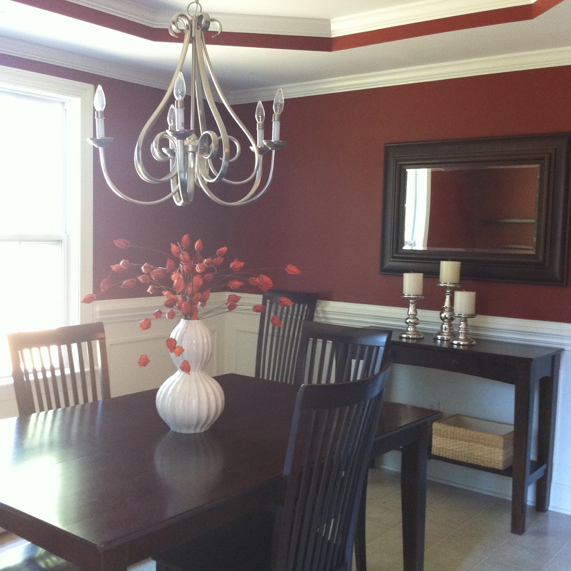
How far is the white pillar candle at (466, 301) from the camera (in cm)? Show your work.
Opposite edges: (464, 291), (464, 315)
True span ≈ 12.6 cm
Apparent span = 315 - 291 = 24 px
Focal length ≈ 670 px
Depth = focal length * true span / apparent span = 670 * 12.6 / 24 = 351.8 cm
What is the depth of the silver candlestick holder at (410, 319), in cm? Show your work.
Opposite edges: (412, 295), (411, 338)
True span ≈ 23.6 cm
Apparent span = sqrt((412 - 411)^2 + (338 - 295)^2) = 43 px
Depth = focal length * true span / apparent span = 670 * 23.6 / 43 = 367.7 cm
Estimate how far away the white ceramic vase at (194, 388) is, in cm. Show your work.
Opposite edges: (190, 319), (189, 433)
True span ≈ 37.4 cm
Apparent span = sqrt((190 - 189)^2 + (433 - 319)^2) = 114 px
Depth = focal length * true span / apparent span = 670 * 37.4 / 114 = 219.8 cm
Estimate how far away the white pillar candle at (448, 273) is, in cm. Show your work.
Opposite edges: (450, 260), (450, 283)
True span ≈ 12.0 cm
Apparent span = 283 - 260 = 23 px
Depth = focal length * true span / apparent span = 670 * 12.0 / 23 = 349.6 cm
